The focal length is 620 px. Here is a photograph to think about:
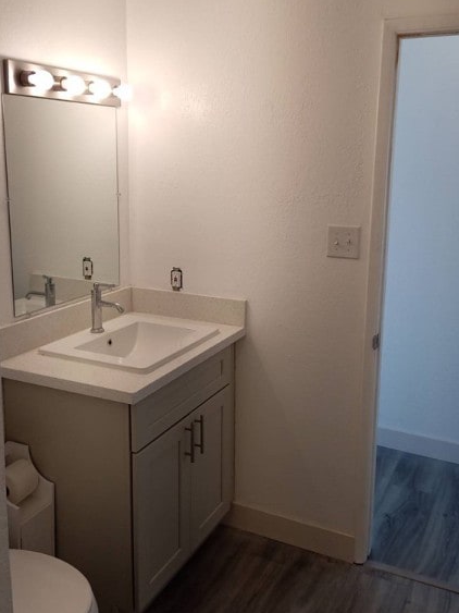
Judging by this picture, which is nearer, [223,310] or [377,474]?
[223,310]

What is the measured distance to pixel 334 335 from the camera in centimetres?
243

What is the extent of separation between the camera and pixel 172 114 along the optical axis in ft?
8.41

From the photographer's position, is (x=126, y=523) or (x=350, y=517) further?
(x=350, y=517)

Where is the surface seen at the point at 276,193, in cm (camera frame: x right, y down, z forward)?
(19, -45, 242)

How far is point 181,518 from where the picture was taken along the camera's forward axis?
2352 millimetres

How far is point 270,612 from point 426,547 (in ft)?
2.53

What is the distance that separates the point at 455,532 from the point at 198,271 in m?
1.59

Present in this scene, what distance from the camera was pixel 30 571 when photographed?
182 centimetres

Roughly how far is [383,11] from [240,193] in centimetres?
85

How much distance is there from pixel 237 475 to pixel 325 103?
1.60m

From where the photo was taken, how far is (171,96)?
2.55m

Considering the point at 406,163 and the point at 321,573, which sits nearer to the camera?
the point at 321,573

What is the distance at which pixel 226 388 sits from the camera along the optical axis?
2590 millimetres

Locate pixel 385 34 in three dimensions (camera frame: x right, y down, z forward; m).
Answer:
(0.54, -0.95, 2.10)

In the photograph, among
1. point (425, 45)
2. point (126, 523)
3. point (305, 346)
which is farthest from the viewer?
point (425, 45)

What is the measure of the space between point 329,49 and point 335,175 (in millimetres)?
457

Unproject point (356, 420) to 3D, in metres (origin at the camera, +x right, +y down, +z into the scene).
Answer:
(0.50, 0.44, 2.46)

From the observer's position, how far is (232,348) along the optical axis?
2.59m

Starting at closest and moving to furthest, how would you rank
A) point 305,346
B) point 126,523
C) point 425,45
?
point 126,523 < point 305,346 < point 425,45

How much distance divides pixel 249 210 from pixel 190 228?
0.95 feet

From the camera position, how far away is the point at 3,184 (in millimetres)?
2141

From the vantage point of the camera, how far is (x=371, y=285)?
2.31 m
